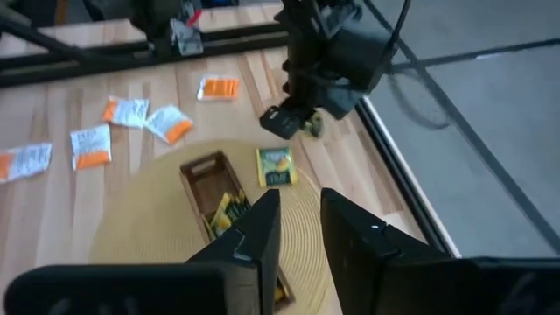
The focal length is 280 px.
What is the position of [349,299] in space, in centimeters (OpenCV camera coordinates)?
(2.0, 4.1, 7.9)

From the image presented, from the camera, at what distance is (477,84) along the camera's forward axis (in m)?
1.909

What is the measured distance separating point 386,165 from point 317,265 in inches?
8.94

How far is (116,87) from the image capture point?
0.596 metres

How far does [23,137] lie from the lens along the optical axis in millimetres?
519

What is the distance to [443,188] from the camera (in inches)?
58.12

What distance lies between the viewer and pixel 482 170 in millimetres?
1548

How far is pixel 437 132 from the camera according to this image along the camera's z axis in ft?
5.487

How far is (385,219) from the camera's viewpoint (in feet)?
1.558

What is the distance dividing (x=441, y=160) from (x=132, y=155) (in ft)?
5.165

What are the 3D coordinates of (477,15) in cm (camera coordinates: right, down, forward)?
(165.5, -116.1, 234.1)

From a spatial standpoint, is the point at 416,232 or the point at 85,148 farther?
the point at 85,148

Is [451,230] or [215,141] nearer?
[215,141]

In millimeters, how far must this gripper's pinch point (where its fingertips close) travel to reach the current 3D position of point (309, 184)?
394

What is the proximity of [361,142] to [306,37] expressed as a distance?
275 millimetres

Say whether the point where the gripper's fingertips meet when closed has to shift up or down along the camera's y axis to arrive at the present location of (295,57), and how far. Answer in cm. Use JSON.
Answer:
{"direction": "up", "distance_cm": 14.7}

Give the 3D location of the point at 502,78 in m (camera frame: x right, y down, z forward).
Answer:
(1.558, -0.532, 1.954)

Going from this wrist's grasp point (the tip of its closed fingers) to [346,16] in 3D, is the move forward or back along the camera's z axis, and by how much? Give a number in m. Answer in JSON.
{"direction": "forward", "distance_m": 0.226}

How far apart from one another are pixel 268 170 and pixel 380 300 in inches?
17.59

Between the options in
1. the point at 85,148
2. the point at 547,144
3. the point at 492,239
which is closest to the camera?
the point at 85,148

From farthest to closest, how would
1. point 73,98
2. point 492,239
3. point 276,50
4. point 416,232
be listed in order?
point 492,239
point 276,50
point 73,98
point 416,232

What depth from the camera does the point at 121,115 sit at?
550mm

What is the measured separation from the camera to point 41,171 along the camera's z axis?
19.07 inches

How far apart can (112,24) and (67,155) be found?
373 millimetres

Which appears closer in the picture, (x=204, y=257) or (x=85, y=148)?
(x=204, y=257)

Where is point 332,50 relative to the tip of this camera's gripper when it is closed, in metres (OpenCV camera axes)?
(0.054, -0.142, 0.226)

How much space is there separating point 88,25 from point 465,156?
1.793 metres
